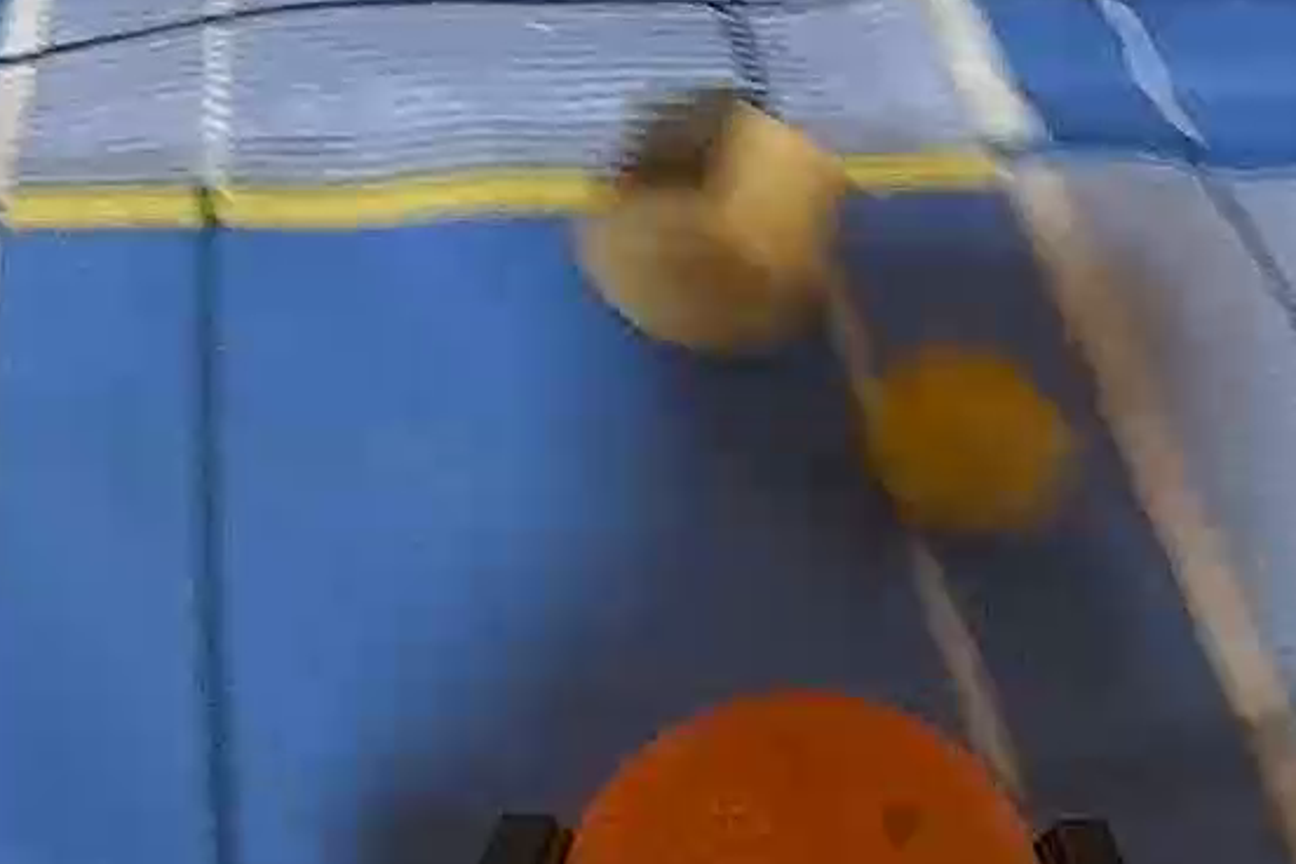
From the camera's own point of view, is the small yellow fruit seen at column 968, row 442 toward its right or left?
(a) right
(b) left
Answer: a
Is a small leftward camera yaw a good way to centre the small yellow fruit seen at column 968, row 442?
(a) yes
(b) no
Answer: b
